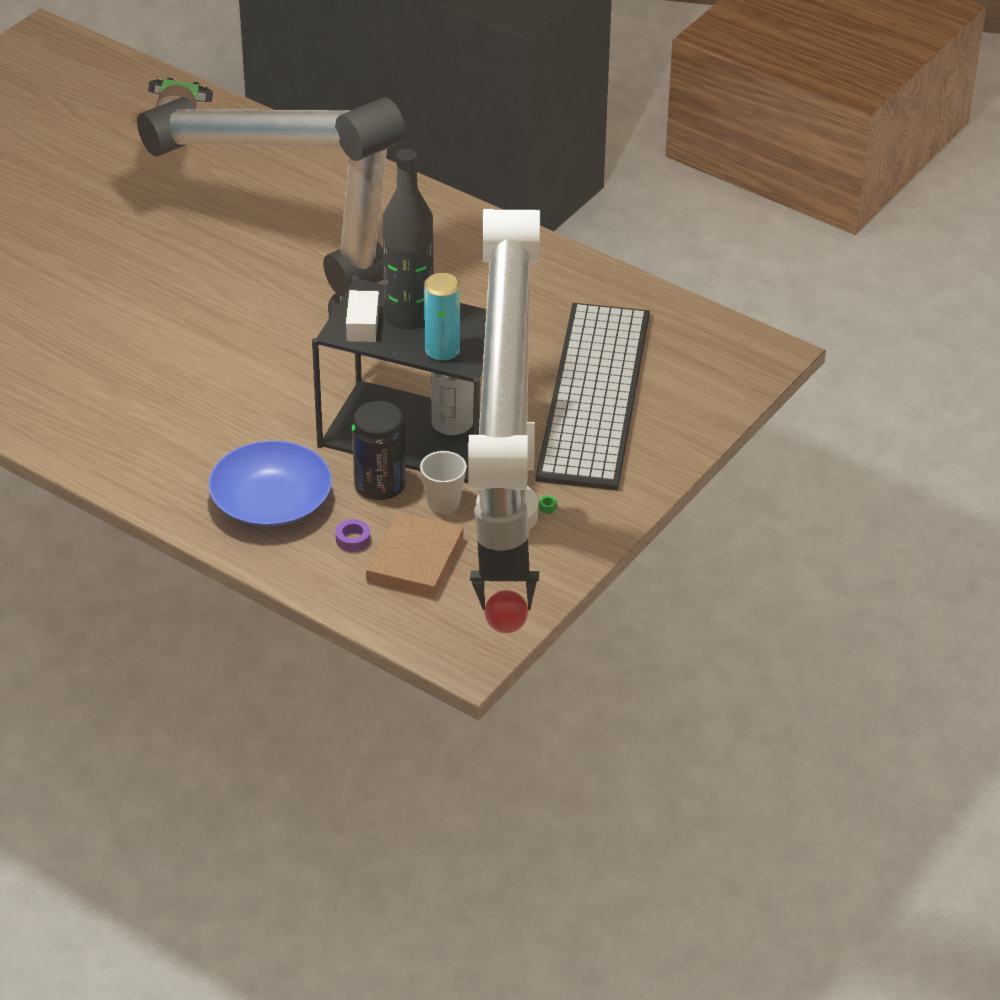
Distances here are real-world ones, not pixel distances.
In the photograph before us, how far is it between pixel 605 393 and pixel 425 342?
39.1 centimetres

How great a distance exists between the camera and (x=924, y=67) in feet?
19.577

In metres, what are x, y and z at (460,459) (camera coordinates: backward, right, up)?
(-4.242, -0.060, 0.062)

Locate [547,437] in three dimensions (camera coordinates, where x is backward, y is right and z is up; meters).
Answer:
(-4.371, 0.075, 0.099)

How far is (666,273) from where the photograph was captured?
5935mm

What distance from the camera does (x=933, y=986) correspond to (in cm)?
456.6

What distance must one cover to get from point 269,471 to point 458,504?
0.304 metres

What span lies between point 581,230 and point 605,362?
1.584 m

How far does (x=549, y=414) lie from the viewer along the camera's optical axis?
14.473 feet

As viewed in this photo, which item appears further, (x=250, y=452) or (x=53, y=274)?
(x=53, y=274)

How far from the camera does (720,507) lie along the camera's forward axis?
17.725ft

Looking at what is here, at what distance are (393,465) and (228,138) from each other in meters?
0.628

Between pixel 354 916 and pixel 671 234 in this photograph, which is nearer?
pixel 354 916

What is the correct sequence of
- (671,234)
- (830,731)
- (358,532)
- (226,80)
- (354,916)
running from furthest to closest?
1. (226,80)
2. (671,234)
3. (830,731)
4. (354,916)
5. (358,532)

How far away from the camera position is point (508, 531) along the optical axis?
371.8 centimetres

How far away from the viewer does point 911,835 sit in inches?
189.03

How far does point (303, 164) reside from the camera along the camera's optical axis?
16.128 feet
